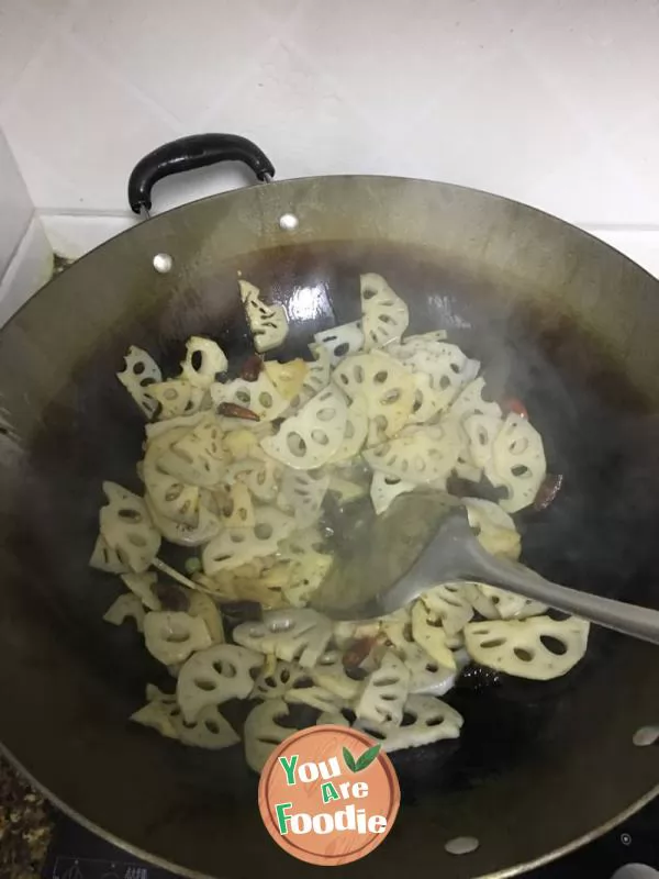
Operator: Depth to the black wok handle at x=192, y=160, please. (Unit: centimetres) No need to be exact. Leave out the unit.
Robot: 72
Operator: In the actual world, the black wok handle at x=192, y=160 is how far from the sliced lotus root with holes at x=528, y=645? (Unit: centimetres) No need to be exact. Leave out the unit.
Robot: 34
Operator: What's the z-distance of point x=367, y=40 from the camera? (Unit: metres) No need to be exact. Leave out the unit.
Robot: 0.70
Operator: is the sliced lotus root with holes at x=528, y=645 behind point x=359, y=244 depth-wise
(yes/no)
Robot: No.
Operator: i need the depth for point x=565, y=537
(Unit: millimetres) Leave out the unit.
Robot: 705
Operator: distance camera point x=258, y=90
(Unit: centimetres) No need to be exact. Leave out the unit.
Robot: 73
